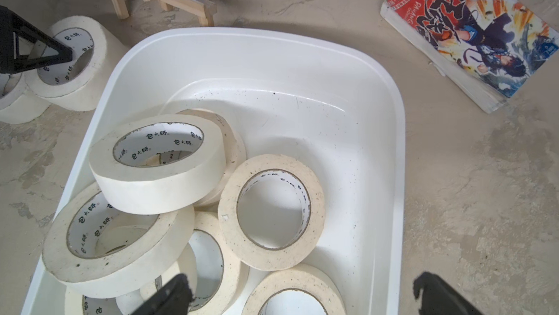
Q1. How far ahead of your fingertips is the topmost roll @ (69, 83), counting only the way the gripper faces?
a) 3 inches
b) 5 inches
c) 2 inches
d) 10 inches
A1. d

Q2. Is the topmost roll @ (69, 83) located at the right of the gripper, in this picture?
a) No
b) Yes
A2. a

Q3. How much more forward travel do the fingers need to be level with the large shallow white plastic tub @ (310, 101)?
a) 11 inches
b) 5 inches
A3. a

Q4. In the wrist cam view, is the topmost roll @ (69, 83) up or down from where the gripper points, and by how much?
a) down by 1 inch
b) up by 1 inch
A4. b

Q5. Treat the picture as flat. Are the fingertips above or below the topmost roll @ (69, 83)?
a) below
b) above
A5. a

